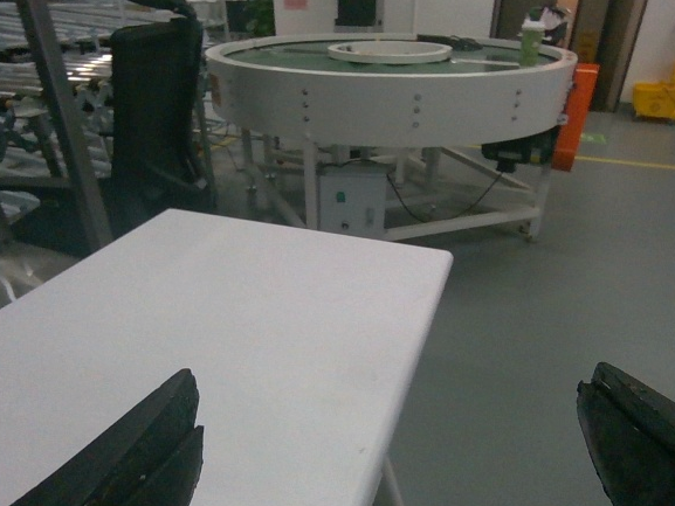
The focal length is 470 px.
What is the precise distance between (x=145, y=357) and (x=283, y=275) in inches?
8.06

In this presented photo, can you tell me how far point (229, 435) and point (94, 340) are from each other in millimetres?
221

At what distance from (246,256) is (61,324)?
0.796 feet

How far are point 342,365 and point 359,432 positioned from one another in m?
0.09

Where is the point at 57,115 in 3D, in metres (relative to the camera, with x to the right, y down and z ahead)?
(-0.569, -0.281, 0.992)

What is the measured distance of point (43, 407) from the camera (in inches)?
17.19

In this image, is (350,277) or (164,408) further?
(350,277)

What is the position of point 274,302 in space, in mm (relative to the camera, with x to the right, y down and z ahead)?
(-77, 61, 582)

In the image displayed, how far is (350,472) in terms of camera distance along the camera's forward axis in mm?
364

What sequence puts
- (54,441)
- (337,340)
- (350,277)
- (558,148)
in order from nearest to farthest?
1. (54,441)
2. (337,340)
3. (350,277)
4. (558,148)

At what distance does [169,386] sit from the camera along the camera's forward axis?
0.316ft

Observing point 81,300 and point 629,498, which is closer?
point 629,498

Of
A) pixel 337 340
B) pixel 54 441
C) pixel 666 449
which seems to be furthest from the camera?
pixel 337 340

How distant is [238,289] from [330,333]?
15.3 cm

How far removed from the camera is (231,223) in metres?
0.78

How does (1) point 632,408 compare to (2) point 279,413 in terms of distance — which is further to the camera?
(2) point 279,413

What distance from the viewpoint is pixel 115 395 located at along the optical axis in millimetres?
448

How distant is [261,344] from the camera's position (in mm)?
510

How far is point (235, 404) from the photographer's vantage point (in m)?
0.43

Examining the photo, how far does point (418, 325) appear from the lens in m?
0.53

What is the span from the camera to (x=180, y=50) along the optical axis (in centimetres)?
129.4

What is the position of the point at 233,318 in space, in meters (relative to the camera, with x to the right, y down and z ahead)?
(-0.121, 0.077, 0.554)

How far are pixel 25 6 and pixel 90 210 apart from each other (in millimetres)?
402
